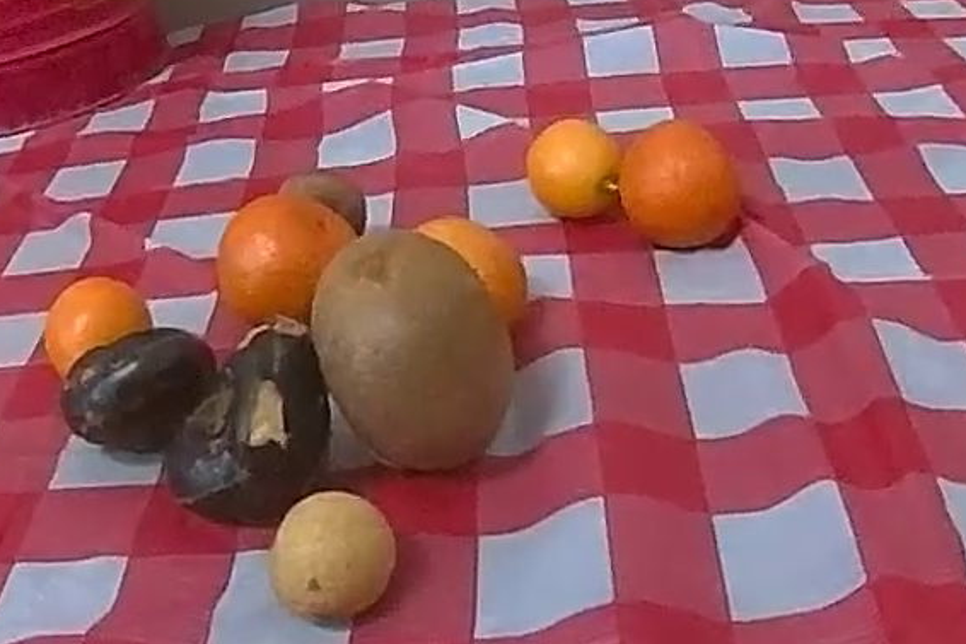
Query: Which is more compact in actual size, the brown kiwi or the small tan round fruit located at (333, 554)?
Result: the small tan round fruit
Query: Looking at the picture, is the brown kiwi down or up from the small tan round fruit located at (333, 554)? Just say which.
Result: up
